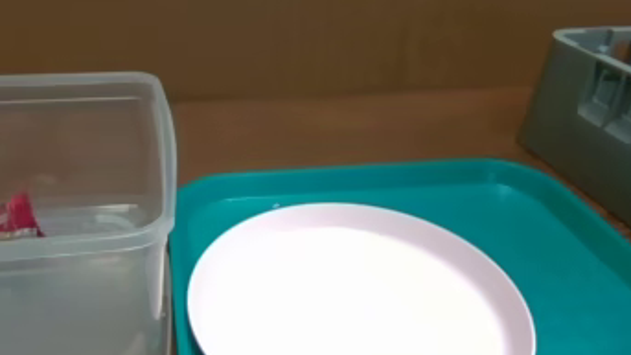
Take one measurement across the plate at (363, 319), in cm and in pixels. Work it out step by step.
Physical span ≈ 18.0 cm
Edge pixels: (192, 327), (534, 327)
Span in the image = 534 - 192 = 342 px
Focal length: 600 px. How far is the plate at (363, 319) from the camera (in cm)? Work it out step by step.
Distance = focal length · physical span / span in the image = 600 · 18.0 / 342 = 31.6 cm
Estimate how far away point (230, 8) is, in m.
0.583
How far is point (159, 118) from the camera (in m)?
0.331
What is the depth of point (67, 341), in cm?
26.6
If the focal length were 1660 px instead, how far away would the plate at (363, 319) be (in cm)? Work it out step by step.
Distance = focal length · physical span / span in the image = 1660 · 18.0 / 342 = 87.4 cm
